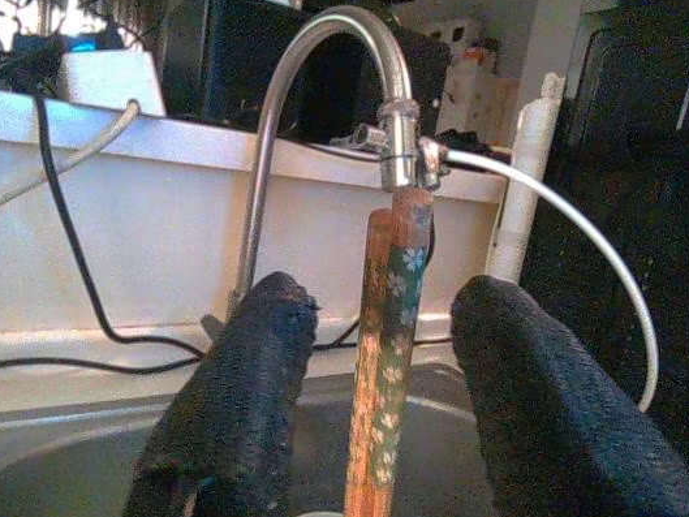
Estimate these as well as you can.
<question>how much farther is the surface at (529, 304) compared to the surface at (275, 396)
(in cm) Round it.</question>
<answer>2</answer>
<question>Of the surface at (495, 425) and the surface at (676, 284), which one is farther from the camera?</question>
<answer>surface at (676, 284)</answer>
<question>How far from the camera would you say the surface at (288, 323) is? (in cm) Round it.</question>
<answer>9</answer>
